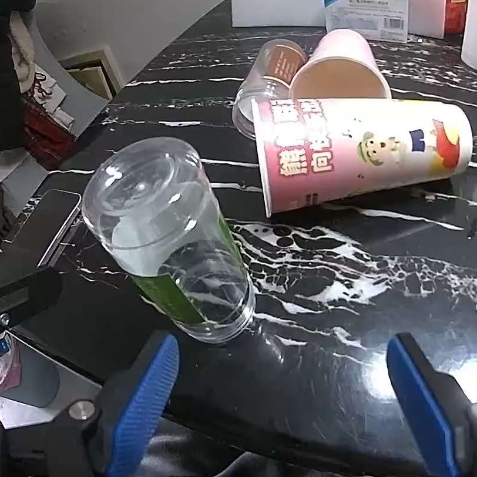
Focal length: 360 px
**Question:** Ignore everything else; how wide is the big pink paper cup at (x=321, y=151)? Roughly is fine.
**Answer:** 3 inches.

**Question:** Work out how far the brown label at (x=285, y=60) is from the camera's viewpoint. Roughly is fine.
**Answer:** 13 inches.

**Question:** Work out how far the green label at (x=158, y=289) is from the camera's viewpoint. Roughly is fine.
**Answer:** 7 inches.

